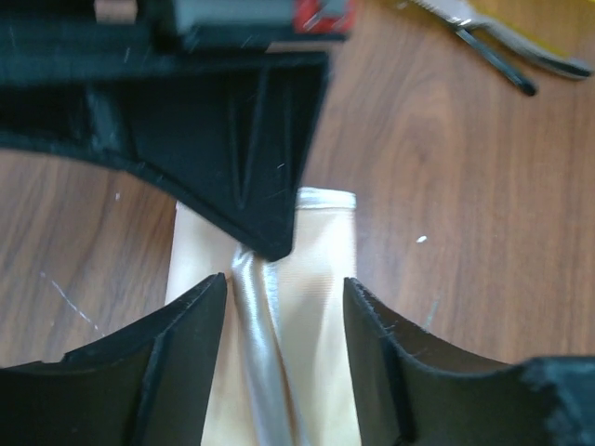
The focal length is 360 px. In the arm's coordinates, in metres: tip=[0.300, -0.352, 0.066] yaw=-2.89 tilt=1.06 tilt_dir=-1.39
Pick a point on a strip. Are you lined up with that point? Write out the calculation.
Strip: at (258, 344)
Going straight down, the gripper lands at: (279, 288)
Gap right in the image ≈ -0.009 m
Gap up in the image ≈ -0.026 m
Image right, in the arm's axes = (cos(yaw), sin(yaw)) = (cos(-2.89), sin(-2.89)) = (-0.969, -0.249)
Image up, in the arm's axes = (-sin(yaw), cos(yaw)) = (0.249, -0.969)
Move = gap right * image right + gap up * image up = -0.009 * (-0.969, -0.249) + (-0.026) * (0.249, -0.969) = (0.002, 0.027) m
New position = tip + move = (0.300, -0.352) + (0.002, 0.027) = (0.302, -0.325) m
Distance to move = sqrt(0.002^2 + 0.027^2) = 0.027 m
Lined up (within 0.02 m)? 0.027 >= 0.02, so no
